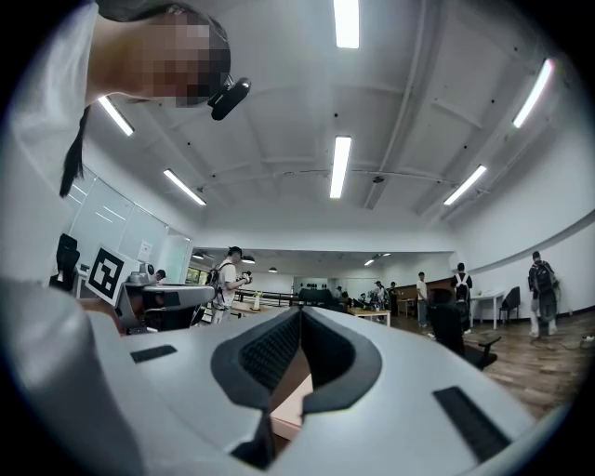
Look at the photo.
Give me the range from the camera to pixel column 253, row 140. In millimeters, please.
2375

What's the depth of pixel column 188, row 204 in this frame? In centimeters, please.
365.4

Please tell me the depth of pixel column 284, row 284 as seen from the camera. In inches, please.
179.0

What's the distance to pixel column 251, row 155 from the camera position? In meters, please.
2.698

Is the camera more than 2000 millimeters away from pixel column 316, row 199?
yes

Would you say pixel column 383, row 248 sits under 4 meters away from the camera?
yes

